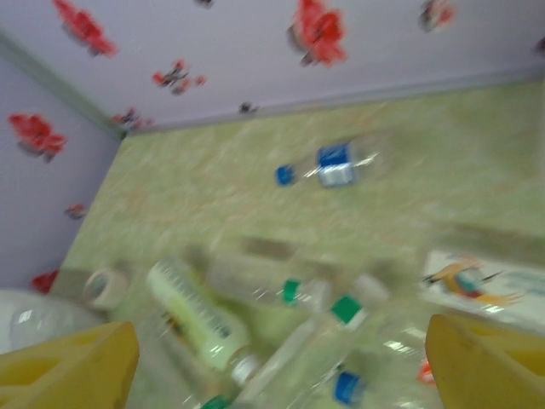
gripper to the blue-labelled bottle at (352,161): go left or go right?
Right

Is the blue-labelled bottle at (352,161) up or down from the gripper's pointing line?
Down

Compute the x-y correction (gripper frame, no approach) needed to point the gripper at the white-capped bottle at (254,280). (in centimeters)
3.1 centimeters to the left / 22.0 centimeters down

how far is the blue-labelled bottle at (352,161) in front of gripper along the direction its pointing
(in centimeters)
34.0 centimeters

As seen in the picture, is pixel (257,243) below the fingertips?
No

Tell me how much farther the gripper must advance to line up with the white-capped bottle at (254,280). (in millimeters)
310 millimeters

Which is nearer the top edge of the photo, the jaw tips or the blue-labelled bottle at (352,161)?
The blue-labelled bottle at (352,161)

